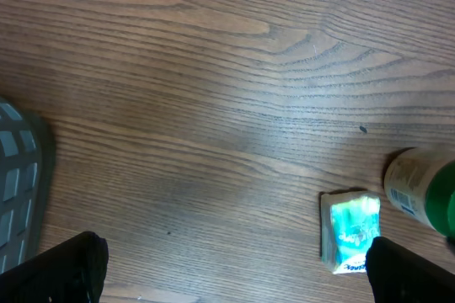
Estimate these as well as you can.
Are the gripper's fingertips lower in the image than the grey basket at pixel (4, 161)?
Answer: Yes.
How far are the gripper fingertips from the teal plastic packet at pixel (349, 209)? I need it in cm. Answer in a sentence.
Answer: The gap from the gripper tips to the teal plastic packet at pixel (349, 209) is around 18.7 centimetres.
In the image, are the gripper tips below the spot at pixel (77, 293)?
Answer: No.
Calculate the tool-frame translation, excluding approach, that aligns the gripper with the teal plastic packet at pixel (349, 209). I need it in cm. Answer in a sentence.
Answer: Aligning the claw with the teal plastic packet at pixel (349, 209) in the gripper's frame takes 10.4 centimetres right and 8.4 centimetres down.
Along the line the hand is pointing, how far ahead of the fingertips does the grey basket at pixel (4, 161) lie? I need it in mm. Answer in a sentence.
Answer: Moving straight along its axis, the tool tip reaches the level of the grey basket at pixel (4, 161) after 86 millimetres.
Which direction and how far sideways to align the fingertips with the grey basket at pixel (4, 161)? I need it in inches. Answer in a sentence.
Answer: The horizontal offset in the image from the tool tip to the grey basket at pixel (4, 161) is 5.9 inches left.
